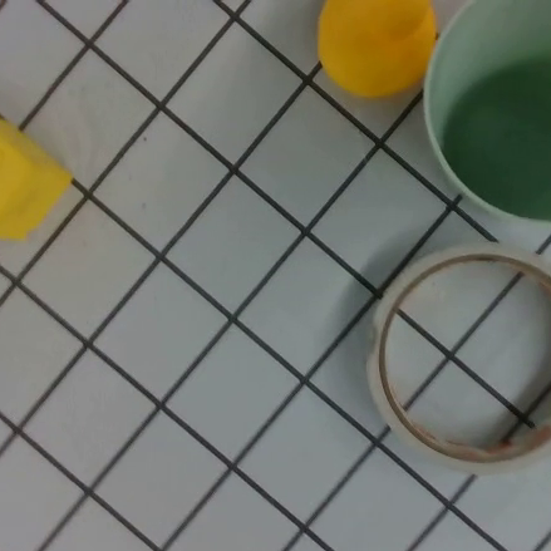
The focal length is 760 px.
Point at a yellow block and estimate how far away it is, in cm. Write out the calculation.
Pixel: (14, 181)
Edge pixels: (18, 132), (18, 239)
Size in pixels = 239 − 132 = 107 px
Actual size ≈ 4.3 cm
Distance from the camera = focal length × actual size ÷ size in pixels = 760 × 4.3 ÷ 107 = 30.5 cm
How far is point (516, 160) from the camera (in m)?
0.317
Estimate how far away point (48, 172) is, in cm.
30.7
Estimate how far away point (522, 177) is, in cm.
31.7
